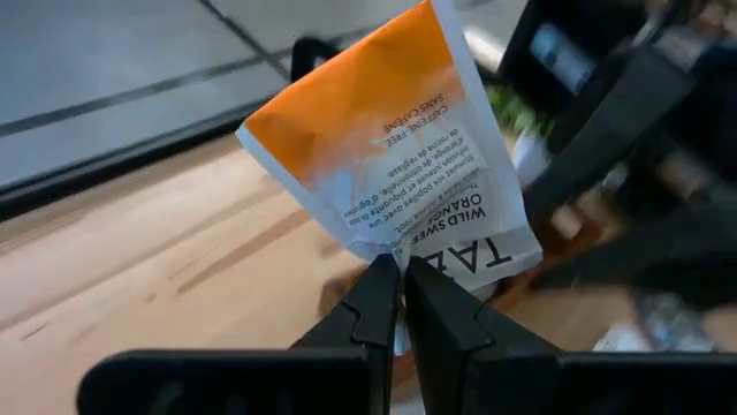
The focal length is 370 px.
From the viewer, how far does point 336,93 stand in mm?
94

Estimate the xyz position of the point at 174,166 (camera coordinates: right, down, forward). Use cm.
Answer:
(-19.3, -4.3, 36.4)

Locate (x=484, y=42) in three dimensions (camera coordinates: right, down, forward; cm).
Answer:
(20.0, -29.8, 65.5)

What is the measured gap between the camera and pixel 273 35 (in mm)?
2233

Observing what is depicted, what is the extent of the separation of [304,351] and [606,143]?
4.93 inches

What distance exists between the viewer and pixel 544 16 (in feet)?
0.54

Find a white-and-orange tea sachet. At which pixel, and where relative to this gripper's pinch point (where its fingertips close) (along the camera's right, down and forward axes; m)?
(392, 137), offset (-0.005, -0.038, -0.012)

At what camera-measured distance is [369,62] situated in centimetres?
9.3

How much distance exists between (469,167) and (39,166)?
1762 mm

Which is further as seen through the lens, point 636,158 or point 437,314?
point 636,158

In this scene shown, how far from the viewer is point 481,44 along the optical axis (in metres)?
0.65

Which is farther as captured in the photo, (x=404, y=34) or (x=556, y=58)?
(x=556, y=58)

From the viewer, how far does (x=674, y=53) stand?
12.4 centimetres

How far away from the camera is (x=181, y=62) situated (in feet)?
6.21

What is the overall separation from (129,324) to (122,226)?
0.298ft

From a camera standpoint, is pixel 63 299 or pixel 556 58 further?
pixel 63 299

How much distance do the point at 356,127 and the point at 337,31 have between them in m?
2.62

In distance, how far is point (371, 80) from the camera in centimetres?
9.4
